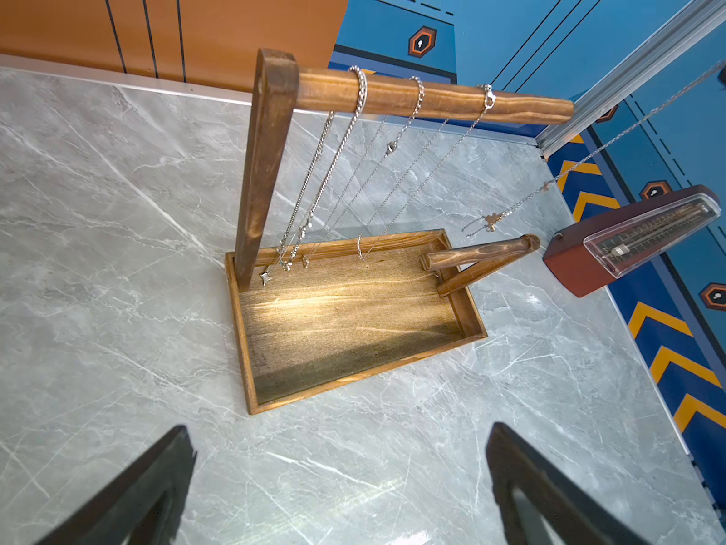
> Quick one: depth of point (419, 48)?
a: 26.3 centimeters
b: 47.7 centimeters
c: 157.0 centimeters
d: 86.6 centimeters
b
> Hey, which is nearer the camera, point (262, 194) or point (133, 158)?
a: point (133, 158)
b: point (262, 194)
b
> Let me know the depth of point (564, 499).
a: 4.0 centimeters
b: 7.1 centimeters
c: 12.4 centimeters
b
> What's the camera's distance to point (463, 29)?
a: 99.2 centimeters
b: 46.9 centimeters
b
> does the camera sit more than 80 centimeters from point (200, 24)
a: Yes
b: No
b
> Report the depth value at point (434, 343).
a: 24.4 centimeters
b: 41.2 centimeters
b
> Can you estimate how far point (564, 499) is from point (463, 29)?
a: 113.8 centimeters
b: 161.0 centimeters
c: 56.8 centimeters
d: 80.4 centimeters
c
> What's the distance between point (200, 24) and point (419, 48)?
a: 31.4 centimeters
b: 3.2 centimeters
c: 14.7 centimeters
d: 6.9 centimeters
a
